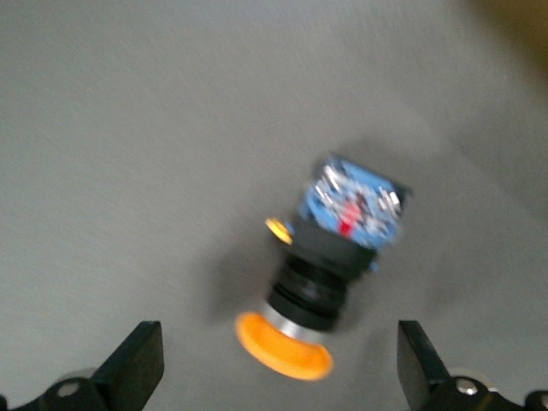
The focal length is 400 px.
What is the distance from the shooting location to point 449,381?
0.349ft

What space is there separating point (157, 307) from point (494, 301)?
0.145m

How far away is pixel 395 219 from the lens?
0.141m

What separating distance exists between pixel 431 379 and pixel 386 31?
127 mm

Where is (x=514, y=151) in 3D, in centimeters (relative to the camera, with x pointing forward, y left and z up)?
(15.9, -9.9, 2.2)

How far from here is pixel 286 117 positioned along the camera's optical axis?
16.3cm

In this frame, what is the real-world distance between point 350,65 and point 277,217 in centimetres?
6.9

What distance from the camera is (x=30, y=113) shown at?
17.0 cm

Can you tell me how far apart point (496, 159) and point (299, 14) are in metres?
0.100

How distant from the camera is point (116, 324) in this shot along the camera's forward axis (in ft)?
0.589

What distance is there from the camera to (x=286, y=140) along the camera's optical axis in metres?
0.165

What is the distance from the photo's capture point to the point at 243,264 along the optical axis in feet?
0.566

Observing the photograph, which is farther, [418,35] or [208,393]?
[208,393]

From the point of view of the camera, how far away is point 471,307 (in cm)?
16.9

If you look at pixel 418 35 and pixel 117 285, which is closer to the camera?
pixel 418 35

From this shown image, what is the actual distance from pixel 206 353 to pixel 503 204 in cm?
14.2

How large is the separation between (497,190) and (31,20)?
203 millimetres

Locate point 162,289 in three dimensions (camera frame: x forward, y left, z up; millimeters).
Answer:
(176, 48, -36)

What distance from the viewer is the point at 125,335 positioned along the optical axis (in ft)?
0.590

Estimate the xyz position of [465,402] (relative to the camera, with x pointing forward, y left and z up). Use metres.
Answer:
(0.097, -0.047, -0.049)
